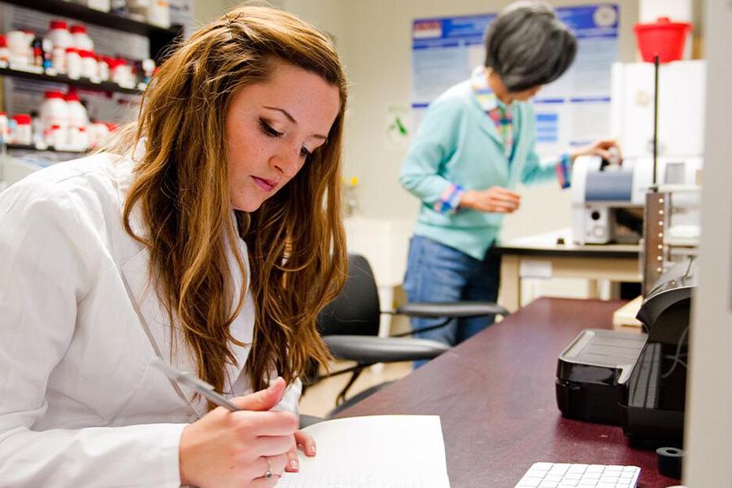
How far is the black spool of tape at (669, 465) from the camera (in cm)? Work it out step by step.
Edges: (670, 447), (670, 478)
Real span ≈ 3.7 cm
Span in pixels = 478 - 447 = 31 px
Focal length ≈ 760 px
Distance = focal length * real span / span in pixels = 760 * 3.7 / 31 = 90.7 cm
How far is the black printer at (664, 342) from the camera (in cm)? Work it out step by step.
Edges: (676, 263), (661, 446)
Real span ≈ 24.3 cm
Span in pixels = sqrt((676 - 661)^2 + (446 - 263)^2) = 184 px
Distance = focal length * real span / span in pixels = 760 * 24.3 / 184 = 100.4 cm
